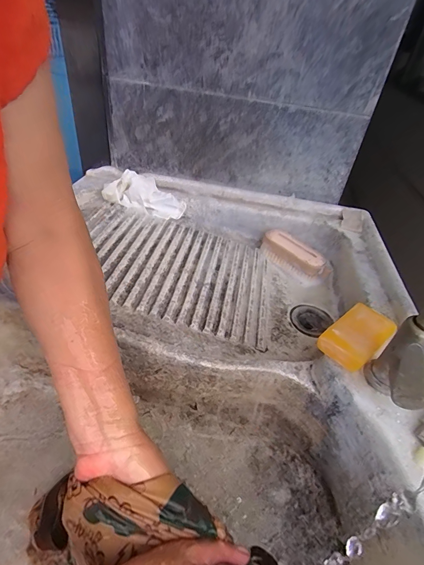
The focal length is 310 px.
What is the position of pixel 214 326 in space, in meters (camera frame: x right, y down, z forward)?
(0.004, 0.061, 0.434)

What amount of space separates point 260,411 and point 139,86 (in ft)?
1.89

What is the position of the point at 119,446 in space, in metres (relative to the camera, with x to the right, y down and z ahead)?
(-0.078, 0.138, 0.264)

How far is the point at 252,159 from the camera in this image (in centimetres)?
61.3

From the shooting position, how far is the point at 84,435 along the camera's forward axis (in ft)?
0.88

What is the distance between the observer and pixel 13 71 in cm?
18.6

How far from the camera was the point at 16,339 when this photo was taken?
39.4 cm

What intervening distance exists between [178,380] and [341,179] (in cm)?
47.5

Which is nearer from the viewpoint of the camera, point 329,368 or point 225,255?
point 329,368

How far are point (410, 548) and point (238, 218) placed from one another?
518 millimetres

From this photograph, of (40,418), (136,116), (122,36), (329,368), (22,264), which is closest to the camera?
(22,264)

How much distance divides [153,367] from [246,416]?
0.14m

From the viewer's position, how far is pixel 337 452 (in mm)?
338

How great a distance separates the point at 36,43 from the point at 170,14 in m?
0.41

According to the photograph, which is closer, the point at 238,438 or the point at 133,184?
the point at 238,438

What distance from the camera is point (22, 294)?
0.28 meters

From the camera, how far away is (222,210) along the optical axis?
2.037 ft

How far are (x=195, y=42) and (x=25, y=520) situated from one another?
70.2cm

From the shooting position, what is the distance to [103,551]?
9.57 inches

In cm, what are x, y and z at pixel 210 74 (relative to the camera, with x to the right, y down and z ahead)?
(-0.2, -35.5, 53.4)

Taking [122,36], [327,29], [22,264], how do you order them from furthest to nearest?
1. [122,36]
2. [327,29]
3. [22,264]

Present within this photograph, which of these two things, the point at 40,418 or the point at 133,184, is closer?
the point at 40,418

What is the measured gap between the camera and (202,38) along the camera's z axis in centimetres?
50.7
